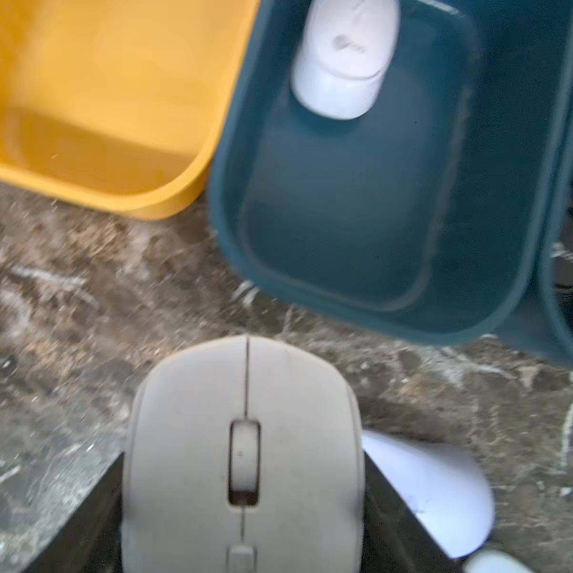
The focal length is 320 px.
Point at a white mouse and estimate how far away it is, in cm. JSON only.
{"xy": [344, 55], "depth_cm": 19.9}
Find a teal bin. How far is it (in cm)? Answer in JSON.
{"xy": [355, 238], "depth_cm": 22.1}
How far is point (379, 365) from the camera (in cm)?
21.9
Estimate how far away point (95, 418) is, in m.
0.21
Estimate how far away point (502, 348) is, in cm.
22.4
